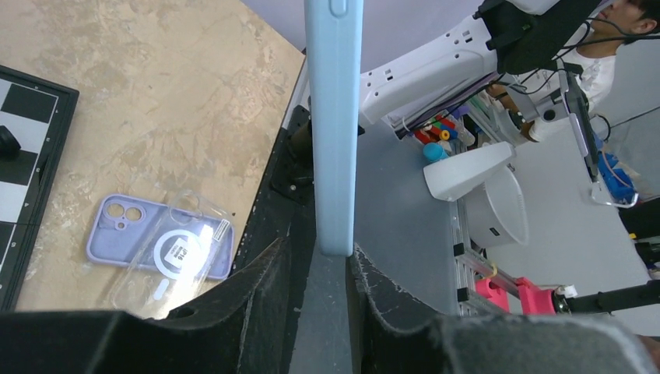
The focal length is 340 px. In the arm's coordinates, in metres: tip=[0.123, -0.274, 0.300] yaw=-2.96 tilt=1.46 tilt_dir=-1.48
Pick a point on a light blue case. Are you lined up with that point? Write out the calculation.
Light blue case: pixel (333, 15)
Going straight down, the gripper lands at: (147, 335)
Gap right in the picture ≈ -0.056 m (as if seen from straight overhead; perspective puts the point's pixel right of the landing spot)
Gap up in the picture ≈ 0.009 m
Picture right, in the arm's axes = (cos(yaw), sin(yaw)) = (cos(-2.96), sin(-2.96)) = (-0.984, -0.181)
Picture up, in the arm's axes = (-sin(yaw), cos(yaw)) = (0.181, -0.984)
Move = gap right × picture right + gap up × picture up = -0.056 × (-0.984, -0.181) + 0.009 × (0.181, -0.984) = (0.057, 0.001) m
Target = tip + move = (0.123, -0.274) + (0.057, 0.001) = (0.180, -0.273) m
Distance to move = √(0.057² + 0.001²) = 0.057 m
Lined up (within 0.02 m)? 0.057 ≥ 0.02, so no
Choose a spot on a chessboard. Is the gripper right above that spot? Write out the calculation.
Chessboard: pixel (37, 103)
Going straight down, the gripper lands at: (147, 335)
Gap right in the picture ≈ -0.168 m
Gap up in the picture ≈ 0.196 m
Picture right, in the arm's axes = (cos(yaw), sin(yaw)) = (cos(-2.96), sin(-2.96)) = (-0.984, -0.181)
Picture up, in the arm's axes = (-sin(yaw), cos(yaw)) = (0.181, -0.984)
Move = gap right × picture right + gap up × picture up = -0.168 × (-0.984, -0.181) + 0.196 × (0.181, -0.984) = (0.201, -0.162) m
Target = tip + move = (0.123, -0.274) + (0.201, -0.162) = (0.324, -0.436) m
Distance to move = √(0.201² + (-0.162)²) = 0.258 m
Lined up (within 0.02 m)? 0.258 ≥ 0.02, so no
